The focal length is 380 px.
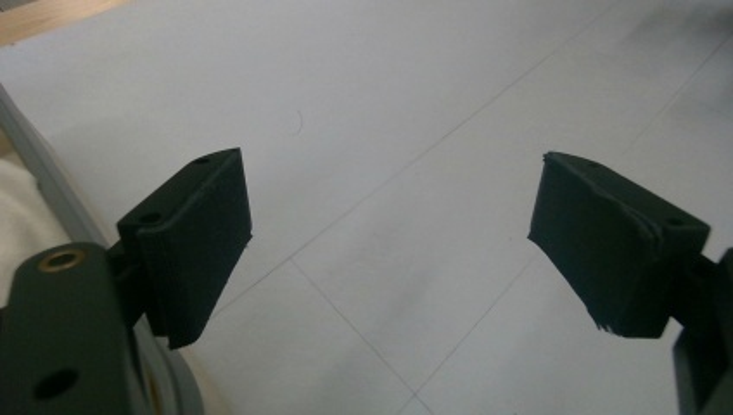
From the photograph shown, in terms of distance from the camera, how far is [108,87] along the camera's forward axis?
0.273 metres

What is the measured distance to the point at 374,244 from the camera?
0.684 ft

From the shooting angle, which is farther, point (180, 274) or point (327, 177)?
point (327, 177)

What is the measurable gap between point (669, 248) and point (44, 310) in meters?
0.105

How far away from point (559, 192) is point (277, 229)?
0.507 feet

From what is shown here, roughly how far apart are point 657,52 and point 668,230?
1.147 feet

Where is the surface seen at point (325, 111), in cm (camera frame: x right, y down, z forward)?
(-2.9, -6.8, 26.6)

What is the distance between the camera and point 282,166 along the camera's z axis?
23.7 cm

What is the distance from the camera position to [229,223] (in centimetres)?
9.2

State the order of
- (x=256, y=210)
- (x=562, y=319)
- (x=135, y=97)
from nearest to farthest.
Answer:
(x=562, y=319) → (x=256, y=210) → (x=135, y=97)

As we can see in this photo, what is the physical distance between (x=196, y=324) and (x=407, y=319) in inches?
4.96

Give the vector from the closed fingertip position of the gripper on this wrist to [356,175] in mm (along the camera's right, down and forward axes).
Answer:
(-11, -16, 127)

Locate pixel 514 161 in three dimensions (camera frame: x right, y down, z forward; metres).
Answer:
(0.097, -0.030, 0.247)

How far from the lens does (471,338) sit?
0.182 m

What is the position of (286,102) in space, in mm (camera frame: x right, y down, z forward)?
(-58, -75, 269)

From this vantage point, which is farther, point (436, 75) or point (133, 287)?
point (436, 75)

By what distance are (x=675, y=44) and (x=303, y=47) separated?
12.76 inches

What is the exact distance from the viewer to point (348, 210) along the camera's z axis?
0.221 m

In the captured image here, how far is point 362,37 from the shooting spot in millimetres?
318

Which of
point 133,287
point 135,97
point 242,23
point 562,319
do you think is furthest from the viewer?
point 242,23

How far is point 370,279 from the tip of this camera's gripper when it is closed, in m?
0.099

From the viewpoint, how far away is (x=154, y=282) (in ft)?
0.233

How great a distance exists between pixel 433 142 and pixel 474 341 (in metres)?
0.131

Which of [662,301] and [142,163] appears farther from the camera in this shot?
[142,163]

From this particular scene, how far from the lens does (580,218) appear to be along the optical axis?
0.086 metres

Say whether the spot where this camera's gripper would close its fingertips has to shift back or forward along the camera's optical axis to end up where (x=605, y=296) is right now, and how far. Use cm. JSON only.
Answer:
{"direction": "back", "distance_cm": 2.9}

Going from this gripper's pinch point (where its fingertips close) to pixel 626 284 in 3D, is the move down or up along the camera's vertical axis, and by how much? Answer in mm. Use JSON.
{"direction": "down", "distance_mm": 20}
